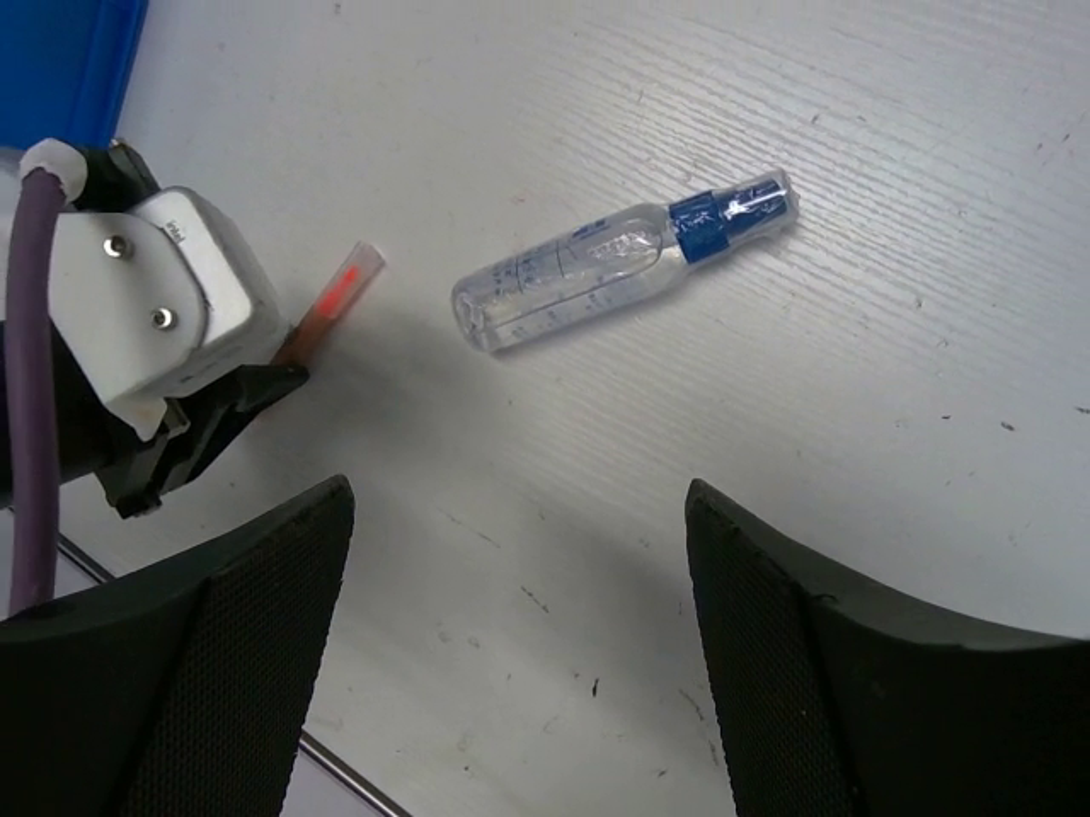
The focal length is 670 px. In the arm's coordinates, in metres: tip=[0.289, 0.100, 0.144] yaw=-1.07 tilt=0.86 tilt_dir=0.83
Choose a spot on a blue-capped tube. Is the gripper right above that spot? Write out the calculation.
Blue-capped tube: pixel (622, 259)
Where the gripper would land: (644, 433)
Gap right in the image ≈ -0.003 m
Gap up in the image ≈ 0.067 m
Image right, in the arm's axes = (cos(yaw), sin(yaw)) = (cos(-1.07), sin(-1.07)) = (0.480, -0.877)
Image up, in the arm's axes = (-sin(yaw), cos(yaw)) = (0.877, 0.480)
Move = gap right * image right + gap up * image up = -0.003 * (0.480, -0.877) + 0.067 * (0.877, 0.480) = (0.057, 0.035) m
Goal = tip + move = (0.289, 0.100) + (0.057, 0.035) = (0.346, 0.135) m
Length of the move = sqrt(0.057^2 + 0.035^2) = 0.067 m
Lined up (within 0.02 m)? 0.067 >= 0.02, so no
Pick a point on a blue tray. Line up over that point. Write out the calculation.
Blue tray: pixel (65, 50)
Where the gripper would land: (644, 433)
Gap right in the image ≈ -0.281 m
Gap up in the image ≈ 0.179 m
Image right, in the arm's axes = (cos(yaw), sin(yaw)) = (cos(-1.07), sin(-1.07)) = (0.480, -0.877)
Image up, in the arm's axes = (-sin(yaw), cos(yaw)) = (0.877, 0.480)
Move = gap right * image right + gap up * image up = -0.281 * (0.480, -0.877) + 0.179 * (0.877, 0.480) = (0.022, 0.332) m
Goal = tip + move = (0.289, 0.100) + (0.022, 0.332) = (0.311, 0.432) m
Length of the move = sqrt(0.022^2 + 0.332^2) = 0.333 m
Lined up before moving (within 0.02 m)? 0.333 >= 0.02, so no
